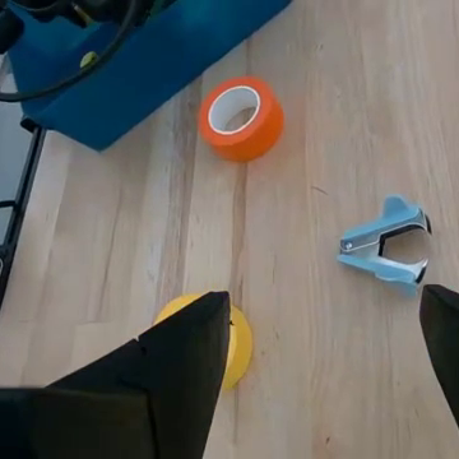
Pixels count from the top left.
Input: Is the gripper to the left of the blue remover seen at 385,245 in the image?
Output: yes
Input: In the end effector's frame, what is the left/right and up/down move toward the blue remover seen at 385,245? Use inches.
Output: right by 2.0; down by 1.6
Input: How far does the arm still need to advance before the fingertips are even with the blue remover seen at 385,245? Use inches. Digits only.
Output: 5.4
